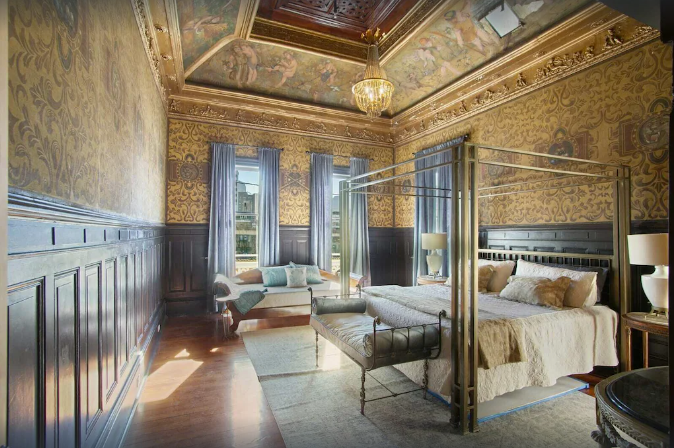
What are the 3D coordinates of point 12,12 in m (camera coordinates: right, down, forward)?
(-0.96, -0.63, 1.05)

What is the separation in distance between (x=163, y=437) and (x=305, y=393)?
1.17 m

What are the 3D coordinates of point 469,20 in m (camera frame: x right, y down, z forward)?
(1.78, -2.73, 4.76)

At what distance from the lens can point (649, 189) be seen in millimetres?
3533

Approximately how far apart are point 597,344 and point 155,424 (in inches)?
155

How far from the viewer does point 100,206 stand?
2.06 metres

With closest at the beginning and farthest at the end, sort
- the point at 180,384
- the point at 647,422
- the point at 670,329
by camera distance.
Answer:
the point at 670,329 → the point at 647,422 → the point at 180,384

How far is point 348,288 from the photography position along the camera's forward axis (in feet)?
14.6

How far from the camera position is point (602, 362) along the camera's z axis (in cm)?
337

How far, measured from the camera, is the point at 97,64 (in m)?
1.96

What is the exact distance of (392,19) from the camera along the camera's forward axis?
202 inches

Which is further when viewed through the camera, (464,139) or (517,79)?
(464,139)

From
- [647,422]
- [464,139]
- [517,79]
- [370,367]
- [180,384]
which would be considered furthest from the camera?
[464,139]

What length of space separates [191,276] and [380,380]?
163 inches

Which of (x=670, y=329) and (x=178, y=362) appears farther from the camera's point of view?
(x=178, y=362)

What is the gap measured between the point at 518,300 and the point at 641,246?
120 cm

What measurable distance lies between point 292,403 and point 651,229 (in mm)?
3822

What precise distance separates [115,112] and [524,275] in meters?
4.44

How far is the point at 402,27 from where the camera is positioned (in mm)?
5215

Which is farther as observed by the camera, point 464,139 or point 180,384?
point 464,139

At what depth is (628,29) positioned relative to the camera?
3.71 meters

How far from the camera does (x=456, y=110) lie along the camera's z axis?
19.8 ft

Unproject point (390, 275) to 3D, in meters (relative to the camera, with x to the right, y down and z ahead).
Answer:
(1.16, 1.12, 7.70)
